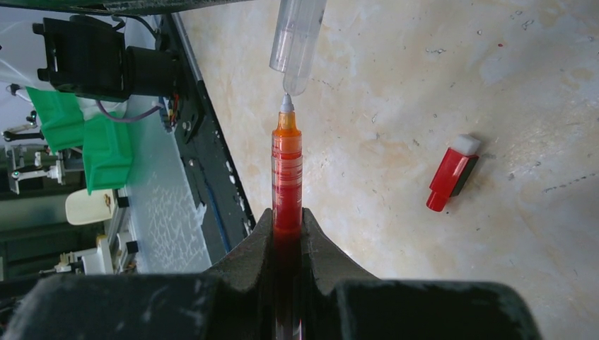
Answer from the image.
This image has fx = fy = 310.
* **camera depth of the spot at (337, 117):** 22.0cm
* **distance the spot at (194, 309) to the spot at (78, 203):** 397.7cm
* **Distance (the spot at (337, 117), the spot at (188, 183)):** 29.5cm
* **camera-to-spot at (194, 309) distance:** 3.2cm
